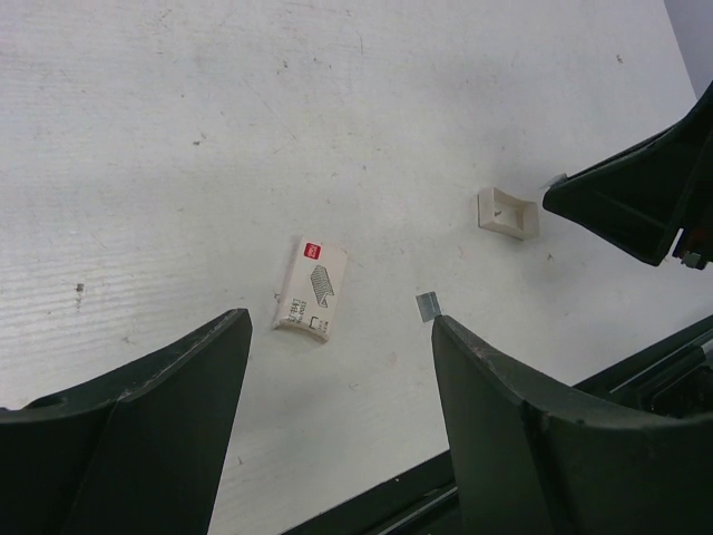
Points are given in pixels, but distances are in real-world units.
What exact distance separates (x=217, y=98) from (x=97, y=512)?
0.24 m

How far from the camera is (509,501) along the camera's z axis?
0.07m

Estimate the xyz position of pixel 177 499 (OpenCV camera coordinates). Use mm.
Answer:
(-38, 49, 93)

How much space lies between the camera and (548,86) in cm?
42.7

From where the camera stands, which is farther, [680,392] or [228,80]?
[680,392]

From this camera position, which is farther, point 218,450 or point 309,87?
point 309,87

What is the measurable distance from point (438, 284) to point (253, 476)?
169 millimetres

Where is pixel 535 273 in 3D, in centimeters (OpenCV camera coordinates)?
(14.9, 0.1, 36.0)

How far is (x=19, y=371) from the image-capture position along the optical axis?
185 mm

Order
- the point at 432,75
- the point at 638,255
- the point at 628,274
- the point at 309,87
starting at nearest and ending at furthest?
the point at 638,255
the point at 309,87
the point at 432,75
the point at 628,274

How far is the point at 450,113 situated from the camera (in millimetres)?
349

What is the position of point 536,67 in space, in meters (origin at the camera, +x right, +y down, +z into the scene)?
(0.178, -0.200, 0.424)

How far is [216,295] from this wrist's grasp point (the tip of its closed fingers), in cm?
10.6

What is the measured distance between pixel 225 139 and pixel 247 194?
0.112 feet

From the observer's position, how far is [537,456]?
6.3 centimetres

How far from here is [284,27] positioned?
0.944ft

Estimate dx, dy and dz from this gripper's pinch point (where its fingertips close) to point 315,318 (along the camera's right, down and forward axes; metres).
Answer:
(-0.016, 0.008, 0.088)

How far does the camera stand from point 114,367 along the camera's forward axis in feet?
0.66

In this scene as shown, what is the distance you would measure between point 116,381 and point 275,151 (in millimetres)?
204

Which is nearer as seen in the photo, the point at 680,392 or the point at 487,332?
the point at 487,332

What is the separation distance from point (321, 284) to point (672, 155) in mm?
192

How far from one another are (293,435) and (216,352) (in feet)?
0.45

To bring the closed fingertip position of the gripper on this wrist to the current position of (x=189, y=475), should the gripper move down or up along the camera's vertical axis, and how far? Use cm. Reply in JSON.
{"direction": "down", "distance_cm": 2.9}

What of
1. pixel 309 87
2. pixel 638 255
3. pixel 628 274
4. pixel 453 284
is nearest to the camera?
pixel 638 255

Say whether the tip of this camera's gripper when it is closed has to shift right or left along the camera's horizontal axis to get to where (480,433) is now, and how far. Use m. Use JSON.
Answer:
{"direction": "right", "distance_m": 0.031}

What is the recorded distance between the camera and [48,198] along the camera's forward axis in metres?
0.20

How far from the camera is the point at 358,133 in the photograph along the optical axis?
300 mm
